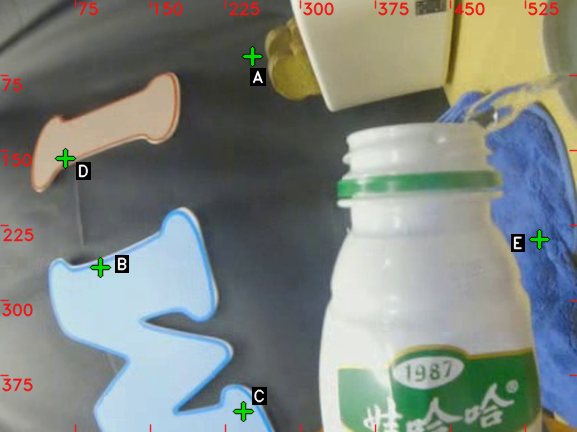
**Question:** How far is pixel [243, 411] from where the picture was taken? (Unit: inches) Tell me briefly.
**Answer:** Somewhere near 18.8 inches.

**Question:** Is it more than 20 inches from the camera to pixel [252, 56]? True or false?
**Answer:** True.

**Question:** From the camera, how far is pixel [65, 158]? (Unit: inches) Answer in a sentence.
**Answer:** Its depth is about 27.4 inches.

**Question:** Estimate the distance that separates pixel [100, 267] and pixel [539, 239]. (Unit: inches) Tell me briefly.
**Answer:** Looks like 22.4 inches.

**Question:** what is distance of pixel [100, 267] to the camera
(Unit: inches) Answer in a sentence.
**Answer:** The camera is 23.3 inches from pixel [100, 267].

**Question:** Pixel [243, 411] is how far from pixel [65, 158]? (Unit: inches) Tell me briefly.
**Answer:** About 22.0 inches apart.

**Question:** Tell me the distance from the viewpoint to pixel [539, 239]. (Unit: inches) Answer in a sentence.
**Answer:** Its depth is about 12.0 inches.

